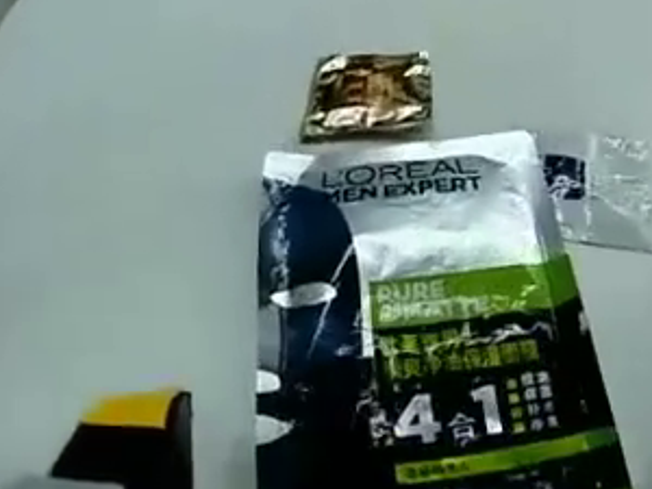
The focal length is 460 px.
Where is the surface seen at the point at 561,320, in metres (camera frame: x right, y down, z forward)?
(0.080, 0.029, 0.143)

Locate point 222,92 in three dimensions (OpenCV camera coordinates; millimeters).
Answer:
(-62, -83, 247)

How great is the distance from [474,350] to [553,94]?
14.0 cm

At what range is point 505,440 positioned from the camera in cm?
12.9

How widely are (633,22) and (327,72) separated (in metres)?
0.20

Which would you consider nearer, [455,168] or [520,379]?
[520,379]

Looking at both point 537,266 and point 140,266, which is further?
point 140,266

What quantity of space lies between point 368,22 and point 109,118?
0.17 meters

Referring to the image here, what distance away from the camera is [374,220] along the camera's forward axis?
7.05 inches

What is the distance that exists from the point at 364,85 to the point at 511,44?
0.09 metres

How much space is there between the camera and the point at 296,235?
182mm

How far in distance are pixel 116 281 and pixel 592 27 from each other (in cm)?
30.2

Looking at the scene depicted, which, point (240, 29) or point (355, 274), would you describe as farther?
point (240, 29)

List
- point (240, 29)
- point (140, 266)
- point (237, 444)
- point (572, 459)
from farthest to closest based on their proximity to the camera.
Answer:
1. point (240, 29)
2. point (140, 266)
3. point (237, 444)
4. point (572, 459)

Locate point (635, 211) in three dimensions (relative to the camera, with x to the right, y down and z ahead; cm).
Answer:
(12.7, -1.1, 15.8)

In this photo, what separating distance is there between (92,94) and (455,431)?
29.5cm

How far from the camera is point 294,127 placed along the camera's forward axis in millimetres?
220

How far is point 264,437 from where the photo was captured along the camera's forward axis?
14.6cm

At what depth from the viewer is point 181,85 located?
0.850ft

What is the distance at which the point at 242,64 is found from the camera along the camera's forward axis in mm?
258

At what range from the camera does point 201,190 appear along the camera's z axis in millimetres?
211

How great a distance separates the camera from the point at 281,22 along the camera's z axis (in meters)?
0.28

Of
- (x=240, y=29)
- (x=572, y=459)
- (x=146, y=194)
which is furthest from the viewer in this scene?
(x=240, y=29)
